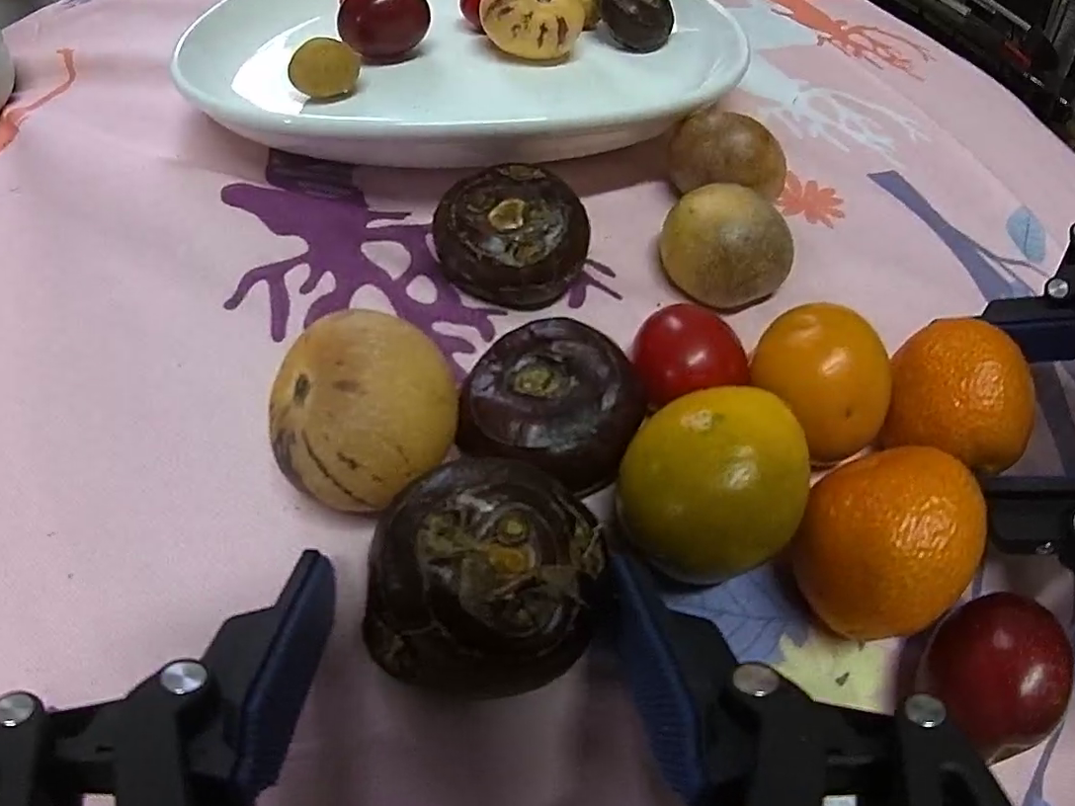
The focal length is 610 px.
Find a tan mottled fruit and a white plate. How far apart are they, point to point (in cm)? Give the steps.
Tan mottled fruit: at (366, 391), depth ≈ 11.1 cm
White plate: at (458, 102), depth ≈ 22.0 cm
Gap in the image plane ≈ 11.9 cm
Depth gap = 22.0 − 11.1 = 10.9 cm
Distance = √(gap in the image plane² + depth gap²) = √(11.9² + 10.9²) = 16.1 cm
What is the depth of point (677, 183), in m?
0.188
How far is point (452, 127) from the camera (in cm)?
15.6
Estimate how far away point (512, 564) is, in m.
0.099
